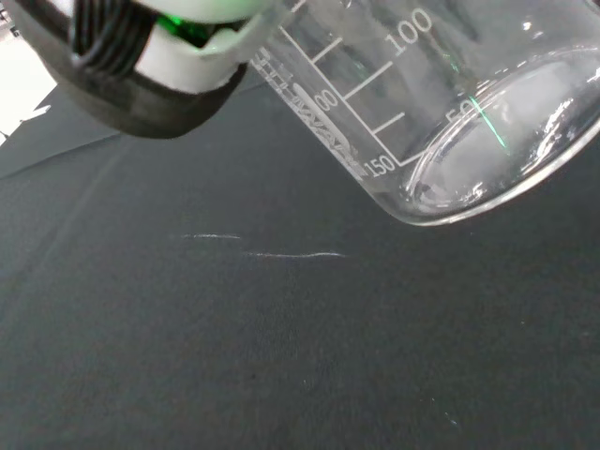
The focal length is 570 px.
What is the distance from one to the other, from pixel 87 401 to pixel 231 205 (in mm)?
157

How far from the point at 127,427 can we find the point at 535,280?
0.670ft

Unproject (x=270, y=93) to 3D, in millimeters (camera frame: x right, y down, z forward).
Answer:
(-29, -121, 524)

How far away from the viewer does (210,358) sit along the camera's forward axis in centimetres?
29.5

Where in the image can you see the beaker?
(449, 121)

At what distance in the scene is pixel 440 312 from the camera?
10.12 inches

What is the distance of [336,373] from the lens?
0.255 meters

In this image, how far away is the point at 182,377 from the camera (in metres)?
0.293

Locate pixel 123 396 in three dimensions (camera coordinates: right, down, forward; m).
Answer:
(-0.093, 0.089, 0.301)

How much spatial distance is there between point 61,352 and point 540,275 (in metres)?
0.276

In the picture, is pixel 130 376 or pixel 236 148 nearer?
pixel 130 376

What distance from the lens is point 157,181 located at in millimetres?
480

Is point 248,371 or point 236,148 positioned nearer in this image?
point 248,371

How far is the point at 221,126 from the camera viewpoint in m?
0.511

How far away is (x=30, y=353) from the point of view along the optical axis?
14.40 inches

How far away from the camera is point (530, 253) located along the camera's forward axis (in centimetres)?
26.2

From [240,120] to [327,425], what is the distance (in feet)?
1.067

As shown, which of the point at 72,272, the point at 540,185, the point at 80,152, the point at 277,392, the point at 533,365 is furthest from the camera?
the point at 80,152
